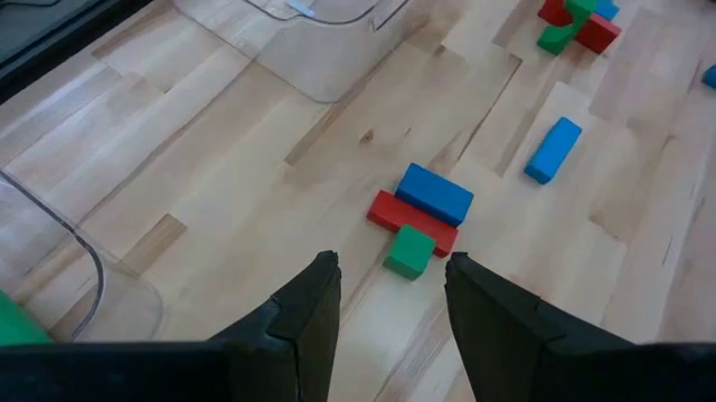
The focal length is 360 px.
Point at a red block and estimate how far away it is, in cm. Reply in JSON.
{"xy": [392, 212], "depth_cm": 30.2}
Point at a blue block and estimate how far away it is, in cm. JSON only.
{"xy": [429, 191], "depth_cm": 29.9}
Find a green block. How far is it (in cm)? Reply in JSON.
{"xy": [414, 245], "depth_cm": 28.0}
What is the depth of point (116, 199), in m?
0.295
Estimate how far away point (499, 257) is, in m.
0.315
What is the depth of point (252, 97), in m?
0.348
